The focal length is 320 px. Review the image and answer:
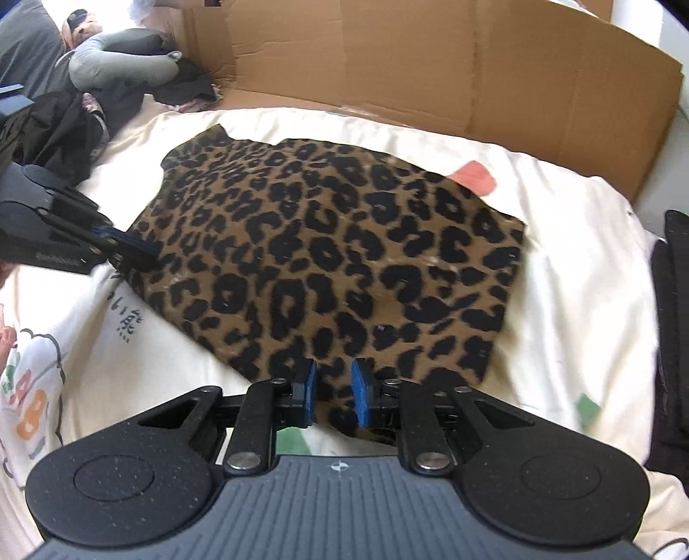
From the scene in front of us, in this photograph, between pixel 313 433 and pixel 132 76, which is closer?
pixel 313 433

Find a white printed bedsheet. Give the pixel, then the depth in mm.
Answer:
[581, 280], 198 mm

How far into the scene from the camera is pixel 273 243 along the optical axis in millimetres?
210

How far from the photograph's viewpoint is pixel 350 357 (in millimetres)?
175

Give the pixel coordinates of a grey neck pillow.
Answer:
[125, 56]

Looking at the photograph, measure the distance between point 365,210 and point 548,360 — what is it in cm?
15.8

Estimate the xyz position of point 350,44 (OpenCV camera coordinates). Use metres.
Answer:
(0.011, -0.364, 0.366)

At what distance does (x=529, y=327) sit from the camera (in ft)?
0.586

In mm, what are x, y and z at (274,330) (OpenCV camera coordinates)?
(-40, 22, 186)

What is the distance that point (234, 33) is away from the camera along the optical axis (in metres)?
0.464

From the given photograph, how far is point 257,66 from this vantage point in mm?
504

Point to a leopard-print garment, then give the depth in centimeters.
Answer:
(336, 250), 20.5 centimeters

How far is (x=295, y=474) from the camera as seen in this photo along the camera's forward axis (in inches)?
2.08

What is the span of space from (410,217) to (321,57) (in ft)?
1.294

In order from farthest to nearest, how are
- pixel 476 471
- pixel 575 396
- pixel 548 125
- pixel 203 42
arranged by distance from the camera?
pixel 203 42 > pixel 548 125 > pixel 575 396 > pixel 476 471

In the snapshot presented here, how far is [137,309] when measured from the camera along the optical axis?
0.208 metres

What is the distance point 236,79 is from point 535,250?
679mm

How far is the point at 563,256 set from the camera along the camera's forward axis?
0.213 metres

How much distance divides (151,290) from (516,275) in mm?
266

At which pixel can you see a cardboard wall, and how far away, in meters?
(473, 64), 0.280 meters

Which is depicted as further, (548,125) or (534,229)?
(548,125)
